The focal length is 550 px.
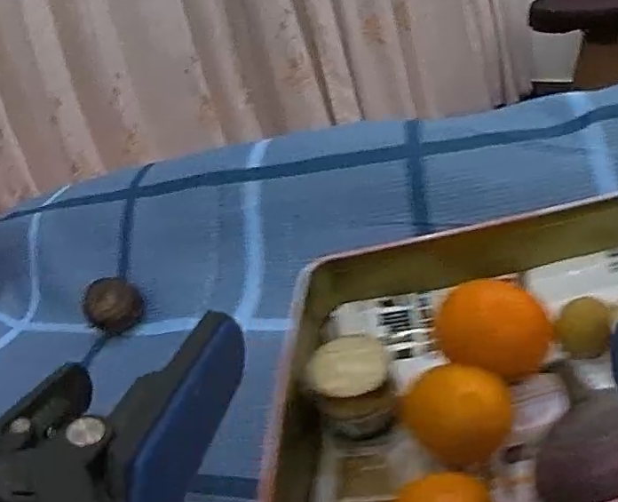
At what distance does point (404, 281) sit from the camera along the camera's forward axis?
0.831 ft

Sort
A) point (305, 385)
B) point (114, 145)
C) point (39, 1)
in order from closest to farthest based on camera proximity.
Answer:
point (305, 385)
point (39, 1)
point (114, 145)

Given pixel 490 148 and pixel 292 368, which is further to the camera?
pixel 490 148

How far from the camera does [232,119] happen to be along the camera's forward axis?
1344 millimetres

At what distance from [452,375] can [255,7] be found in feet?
4.246

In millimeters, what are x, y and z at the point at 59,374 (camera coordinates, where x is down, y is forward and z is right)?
(44, 173, -88)

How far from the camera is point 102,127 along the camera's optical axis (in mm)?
1113

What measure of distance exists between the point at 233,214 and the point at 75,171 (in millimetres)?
853

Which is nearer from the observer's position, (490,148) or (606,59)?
(490,148)

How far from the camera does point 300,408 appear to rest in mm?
195

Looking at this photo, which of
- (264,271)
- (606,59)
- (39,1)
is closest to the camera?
(264,271)

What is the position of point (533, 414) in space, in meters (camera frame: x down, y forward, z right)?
(0.065, 0.190, 0.083)

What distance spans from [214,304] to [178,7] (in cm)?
102.6

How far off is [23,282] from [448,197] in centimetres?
34.6

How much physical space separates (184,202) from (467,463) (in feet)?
0.843

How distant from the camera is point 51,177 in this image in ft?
3.436

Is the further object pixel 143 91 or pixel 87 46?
pixel 143 91

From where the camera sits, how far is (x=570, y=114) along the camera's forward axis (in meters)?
0.282

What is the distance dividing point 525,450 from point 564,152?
0.171 metres

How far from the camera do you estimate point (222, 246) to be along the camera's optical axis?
0.345 meters

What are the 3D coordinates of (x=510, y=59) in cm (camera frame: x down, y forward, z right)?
(-85.1, 219.4, 88.2)

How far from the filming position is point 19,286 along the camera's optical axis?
41.6cm

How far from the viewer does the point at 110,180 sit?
41.3cm
